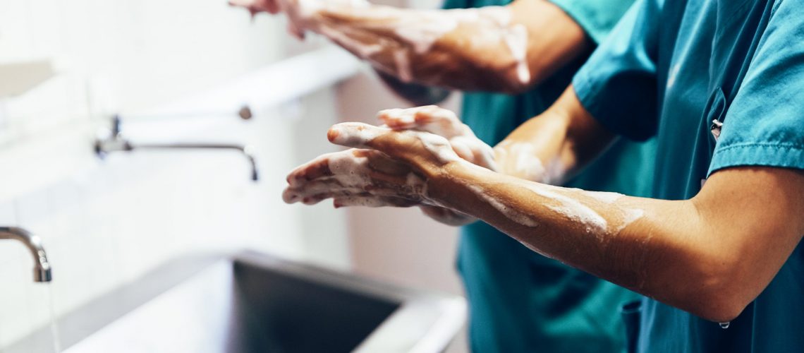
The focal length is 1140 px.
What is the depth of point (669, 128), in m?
1.17
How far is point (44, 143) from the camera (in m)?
1.44
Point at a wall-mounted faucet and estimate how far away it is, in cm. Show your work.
Pixel: (127, 145)
Edges: (95, 140), (252, 152)
Span in the image = sqrt((252 - 95)**2 + (152 - 140)**2) = 157 px
True span ~ 21.0 cm
Distance = focal length * true span / span in the image = 1140 * 21.0 / 157 = 152.5 cm
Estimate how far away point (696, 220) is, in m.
0.95
